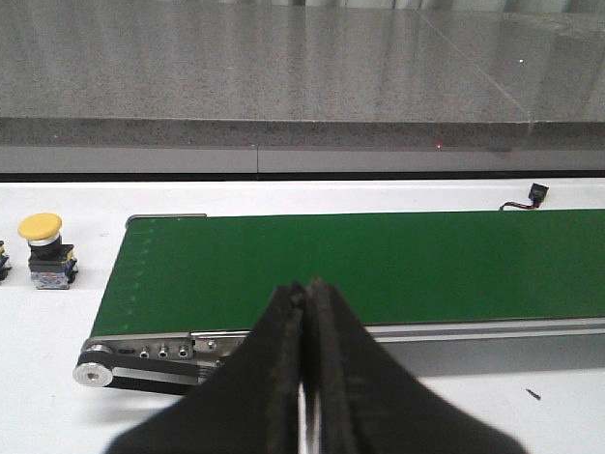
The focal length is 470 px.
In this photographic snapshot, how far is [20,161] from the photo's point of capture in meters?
0.633

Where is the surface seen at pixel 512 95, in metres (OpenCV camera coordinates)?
(0.319, -0.201, 0.722)

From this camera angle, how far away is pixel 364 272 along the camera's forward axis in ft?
1.427

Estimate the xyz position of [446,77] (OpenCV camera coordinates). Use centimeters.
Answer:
(23.4, -24.3, 77.1)

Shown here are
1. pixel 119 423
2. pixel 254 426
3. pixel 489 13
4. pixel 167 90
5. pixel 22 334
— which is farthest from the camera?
pixel 489 13

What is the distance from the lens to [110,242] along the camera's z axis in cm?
55.8

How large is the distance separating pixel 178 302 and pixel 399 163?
0.408 meters

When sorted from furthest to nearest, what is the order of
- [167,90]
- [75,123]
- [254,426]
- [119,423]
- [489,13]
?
1. [489,13]
2. [167,90]
3. [75,123]
4. [119,423]
5. [254,426]

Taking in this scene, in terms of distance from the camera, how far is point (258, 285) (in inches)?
16.44

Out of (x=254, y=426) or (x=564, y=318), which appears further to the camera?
(x=564, y=318)

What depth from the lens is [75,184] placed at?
64.7 cm

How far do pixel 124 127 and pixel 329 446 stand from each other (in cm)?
60.7

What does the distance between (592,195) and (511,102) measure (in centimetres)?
17.4

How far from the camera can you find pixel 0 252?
490 millimetres

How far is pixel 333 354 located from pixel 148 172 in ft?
2.062

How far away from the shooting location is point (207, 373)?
0.372 m

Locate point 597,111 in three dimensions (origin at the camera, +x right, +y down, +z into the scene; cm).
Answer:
(42.5, -16.6, 68.5)

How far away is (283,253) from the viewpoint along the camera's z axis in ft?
1.482

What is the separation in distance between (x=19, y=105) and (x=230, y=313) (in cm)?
43.7

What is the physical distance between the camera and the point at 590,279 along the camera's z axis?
1.451 ft

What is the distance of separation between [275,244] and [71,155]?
13.62 inches

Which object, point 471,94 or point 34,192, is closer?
point 34,192

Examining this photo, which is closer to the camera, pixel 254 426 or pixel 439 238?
pixel 254 426
